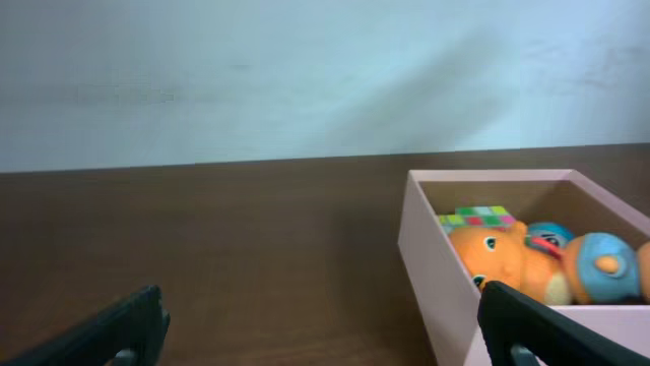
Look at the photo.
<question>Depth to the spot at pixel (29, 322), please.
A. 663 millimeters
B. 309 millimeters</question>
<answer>B</answer>
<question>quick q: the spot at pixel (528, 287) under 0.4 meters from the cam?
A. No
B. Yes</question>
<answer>B</answer>
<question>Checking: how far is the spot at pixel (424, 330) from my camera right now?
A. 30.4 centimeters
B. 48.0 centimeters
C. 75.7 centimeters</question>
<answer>A</answer>
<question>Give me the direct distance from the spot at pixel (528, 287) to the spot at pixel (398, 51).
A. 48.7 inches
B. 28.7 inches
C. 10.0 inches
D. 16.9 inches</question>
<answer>D</answer>
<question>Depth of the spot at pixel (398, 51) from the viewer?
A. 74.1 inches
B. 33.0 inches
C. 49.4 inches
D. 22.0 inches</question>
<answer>D</answer>
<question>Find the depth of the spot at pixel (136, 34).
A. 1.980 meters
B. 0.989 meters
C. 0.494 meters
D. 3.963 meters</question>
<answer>C</answer>
